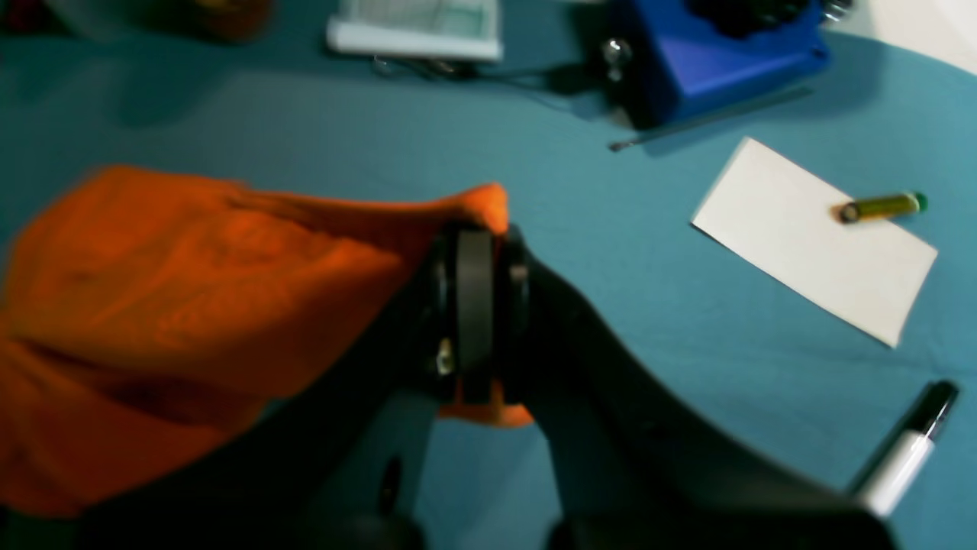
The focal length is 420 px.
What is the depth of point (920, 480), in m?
0.24
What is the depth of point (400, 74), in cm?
29.4
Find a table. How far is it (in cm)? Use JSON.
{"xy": [648, 306], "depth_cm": 26.1}
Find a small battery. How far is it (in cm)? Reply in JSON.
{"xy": [878, 206], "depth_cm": 26.1}
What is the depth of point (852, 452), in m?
0.24
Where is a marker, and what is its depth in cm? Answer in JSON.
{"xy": [905, 451], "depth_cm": 22.9}
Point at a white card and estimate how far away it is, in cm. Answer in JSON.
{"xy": [812, 236], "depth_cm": 26.9}
